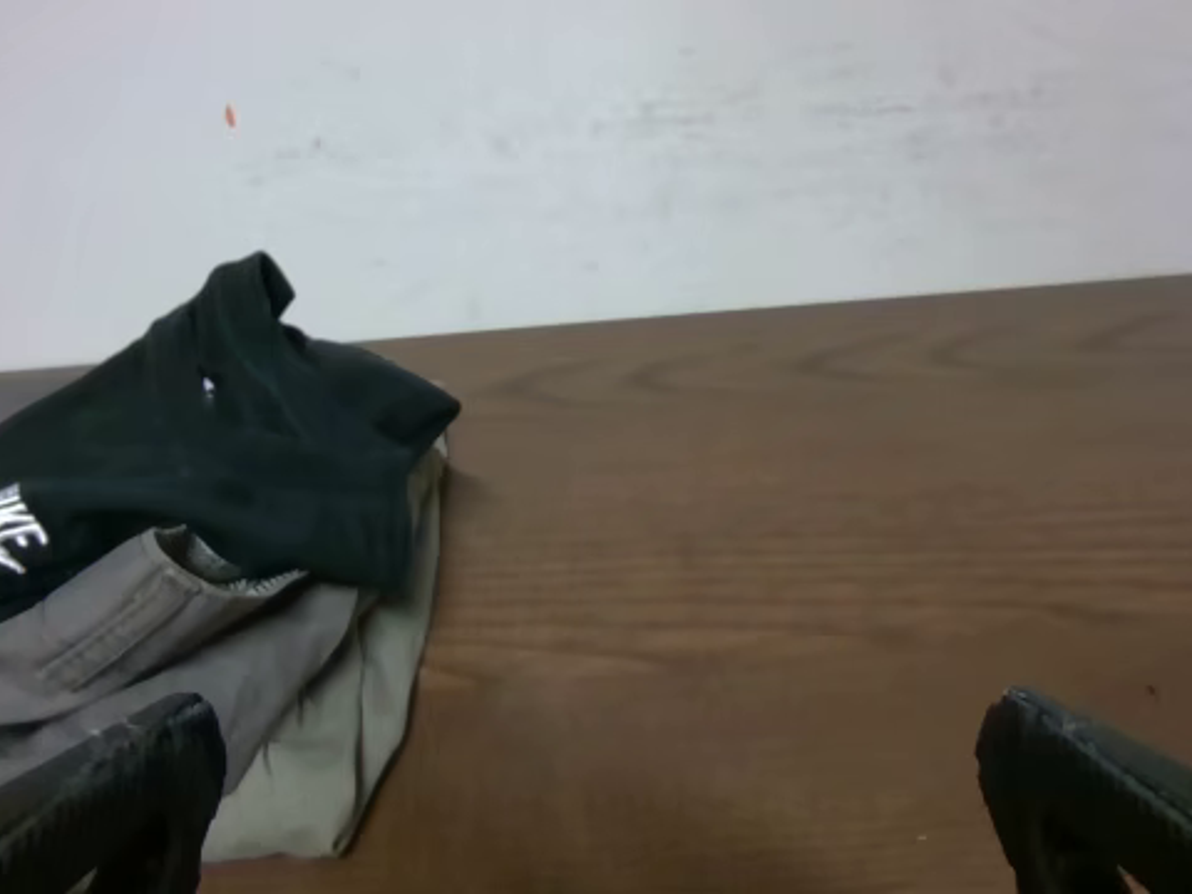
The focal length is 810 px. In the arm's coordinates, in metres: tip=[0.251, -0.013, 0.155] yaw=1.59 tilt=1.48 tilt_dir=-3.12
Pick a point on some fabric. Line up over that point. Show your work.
Fabric: at (247, 435)
Where the gripper would land: below the image
Gap right in the image ≈ -0.135 m
Gap up in the image ≈ 0.194 m
Image right, in the arm's axes = (cos(yaw), sin(yaw)) = (cos(1.59), sin(1.59)) = (-0.019, 1.000)
Image up, in the arm's axes = (-sin(yaw), cos(yaw)) = (-1.000, -0.019)
Move = gap right × image right + gap up × image up = -0.135 × (-0.019, 1.000) + 0.194 × (-1.000, -0.019) = (-0.191, -0.139) m
Goal = tip + move = (0.251, -0.013) + (-0.191, -0.139) = (0.060, -0.152) m
Length of the move = √((-0.191)² + (-0.139)²) = 0.236 m
Lined up before moving (within 0.02 m)? 0.236 ≥ 0.02, so no
